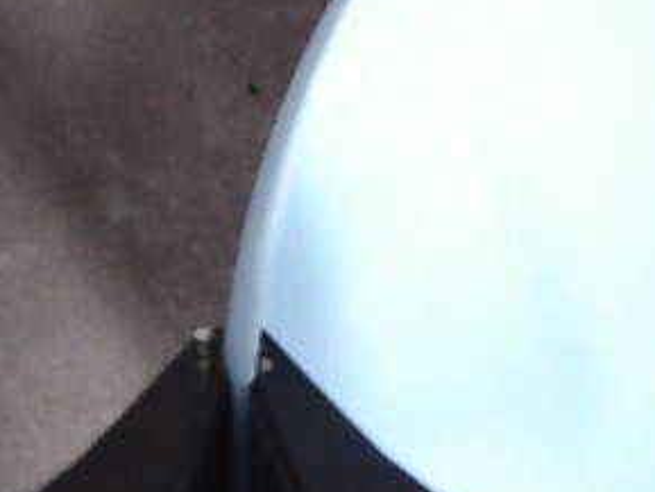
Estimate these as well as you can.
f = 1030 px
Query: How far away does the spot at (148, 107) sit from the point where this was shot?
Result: 29.6 centimeters, roughly.
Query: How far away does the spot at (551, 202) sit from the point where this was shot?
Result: 18.0 centimeters, roughly.
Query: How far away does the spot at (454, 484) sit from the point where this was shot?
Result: 17.5 centimeters, roughly.
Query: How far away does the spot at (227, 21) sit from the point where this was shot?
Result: 30.6 centimeters, roughly.
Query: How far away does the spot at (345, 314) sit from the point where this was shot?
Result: 15.9 centimeters, roughly.
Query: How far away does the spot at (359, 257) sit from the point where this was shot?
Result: 15.9 centimeters, roughly.
